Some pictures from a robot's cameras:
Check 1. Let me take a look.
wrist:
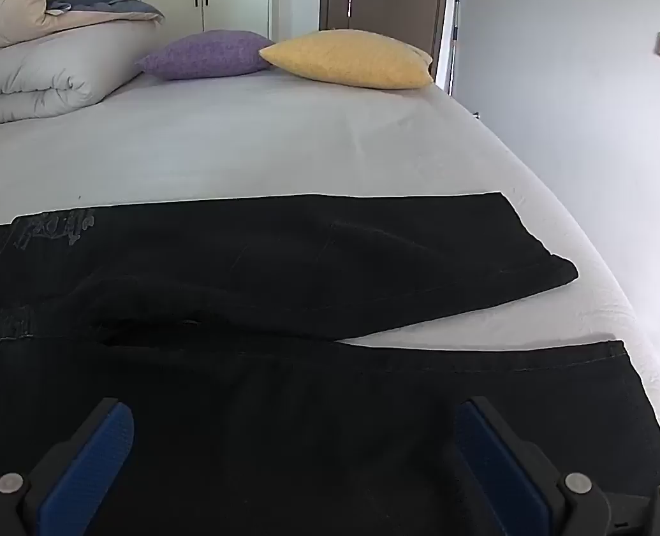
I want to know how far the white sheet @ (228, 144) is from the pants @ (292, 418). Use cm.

52.1 centimetres

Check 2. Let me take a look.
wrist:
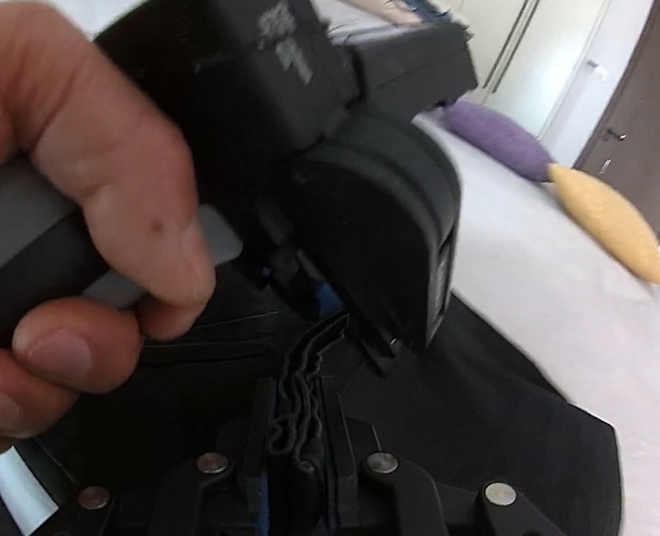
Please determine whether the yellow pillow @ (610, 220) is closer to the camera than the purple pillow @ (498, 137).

yes

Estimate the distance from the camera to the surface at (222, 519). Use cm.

6.3 centimetres

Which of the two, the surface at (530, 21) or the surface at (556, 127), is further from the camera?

the surface at (556, 127)

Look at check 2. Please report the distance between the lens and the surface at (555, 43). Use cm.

195.5 centimetres

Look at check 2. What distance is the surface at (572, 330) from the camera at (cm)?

39.4 centimetres

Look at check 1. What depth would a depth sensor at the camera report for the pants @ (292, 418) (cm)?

24.8 centimetres

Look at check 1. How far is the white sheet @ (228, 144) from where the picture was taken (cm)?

63.6 centimetres

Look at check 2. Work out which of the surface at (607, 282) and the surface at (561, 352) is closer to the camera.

the surface at (561, 352)

